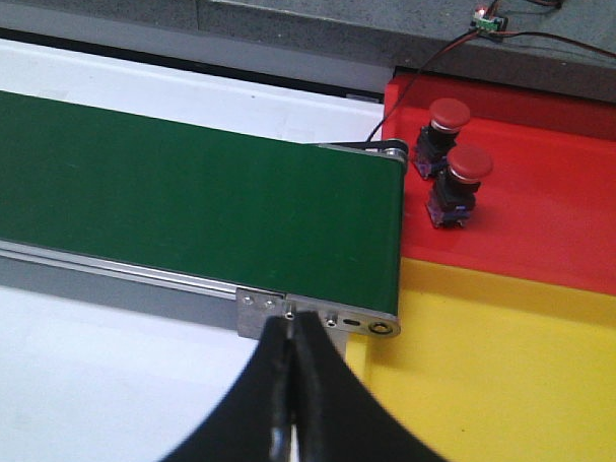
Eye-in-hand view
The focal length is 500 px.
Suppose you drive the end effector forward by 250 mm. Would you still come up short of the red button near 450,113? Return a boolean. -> true
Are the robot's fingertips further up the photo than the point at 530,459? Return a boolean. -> true
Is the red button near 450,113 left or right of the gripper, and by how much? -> right by 14.3 cm
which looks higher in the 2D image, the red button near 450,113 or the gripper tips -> the red button near 450,113
